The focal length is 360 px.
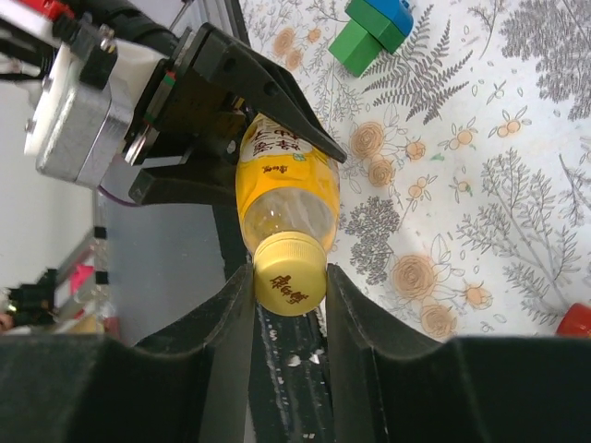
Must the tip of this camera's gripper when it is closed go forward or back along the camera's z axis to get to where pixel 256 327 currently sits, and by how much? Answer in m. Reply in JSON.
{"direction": "back", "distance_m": 0.066}

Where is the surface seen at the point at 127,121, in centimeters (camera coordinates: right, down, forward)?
(-6.7, -4.2, 14.4)

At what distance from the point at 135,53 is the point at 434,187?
0.828ft

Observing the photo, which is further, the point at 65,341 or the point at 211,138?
the point at 211,138

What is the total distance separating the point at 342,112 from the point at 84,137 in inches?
12.10

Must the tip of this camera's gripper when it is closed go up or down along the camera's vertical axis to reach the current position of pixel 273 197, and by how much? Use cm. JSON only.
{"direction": "up", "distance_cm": 3.3}

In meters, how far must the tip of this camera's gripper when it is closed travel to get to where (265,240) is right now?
0.019

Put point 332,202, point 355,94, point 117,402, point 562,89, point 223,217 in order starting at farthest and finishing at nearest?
point 223,217, point 355,94, point 562,89, point 332,202, point 117,402

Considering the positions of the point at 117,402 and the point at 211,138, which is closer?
the point at 117,402

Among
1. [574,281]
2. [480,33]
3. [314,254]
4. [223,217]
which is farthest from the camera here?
[223,217]

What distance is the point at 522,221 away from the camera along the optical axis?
10.63 inches

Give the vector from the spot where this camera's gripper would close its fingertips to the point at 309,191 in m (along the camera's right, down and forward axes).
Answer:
(0.009, -0.037, 0.040)

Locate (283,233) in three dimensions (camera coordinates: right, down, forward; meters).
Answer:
(-0.005, 0.004, 0.154)

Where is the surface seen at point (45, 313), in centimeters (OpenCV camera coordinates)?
(-62.6, 22.0, 89.8)

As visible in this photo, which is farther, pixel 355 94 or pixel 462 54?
pixel 355 94

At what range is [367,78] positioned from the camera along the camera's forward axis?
0.385 m

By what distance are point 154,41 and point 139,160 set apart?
0.070 m

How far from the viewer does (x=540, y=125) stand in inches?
10.66

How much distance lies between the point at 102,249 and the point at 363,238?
68.0cm

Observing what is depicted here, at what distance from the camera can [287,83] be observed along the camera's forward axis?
10.30 inches

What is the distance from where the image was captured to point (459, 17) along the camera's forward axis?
0.326m

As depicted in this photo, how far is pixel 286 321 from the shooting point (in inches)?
3.45

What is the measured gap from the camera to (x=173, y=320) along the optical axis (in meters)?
0.576

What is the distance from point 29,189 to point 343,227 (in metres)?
2.287

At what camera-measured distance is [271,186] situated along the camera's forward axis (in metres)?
0.188

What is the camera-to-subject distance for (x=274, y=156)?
206 mm

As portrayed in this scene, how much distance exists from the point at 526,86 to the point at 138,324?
2.176 ft
